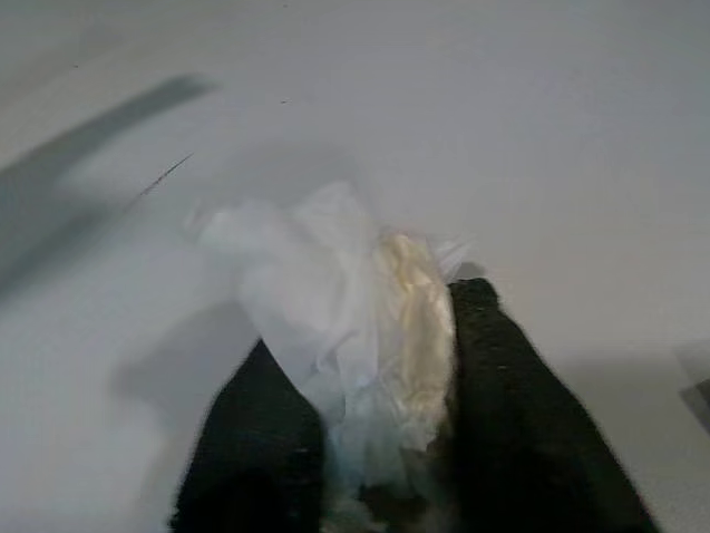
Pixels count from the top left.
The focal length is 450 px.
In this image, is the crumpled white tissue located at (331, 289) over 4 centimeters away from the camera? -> Yes
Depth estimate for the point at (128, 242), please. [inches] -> 5.2 inches.
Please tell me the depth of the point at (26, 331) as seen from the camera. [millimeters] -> 115 millimeters or so.
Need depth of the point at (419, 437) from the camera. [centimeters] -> 6.6 centimeters from the camera.
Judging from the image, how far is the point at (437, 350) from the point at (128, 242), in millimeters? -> roughly 102 millimeters
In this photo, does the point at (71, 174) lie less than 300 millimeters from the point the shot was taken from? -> Yes
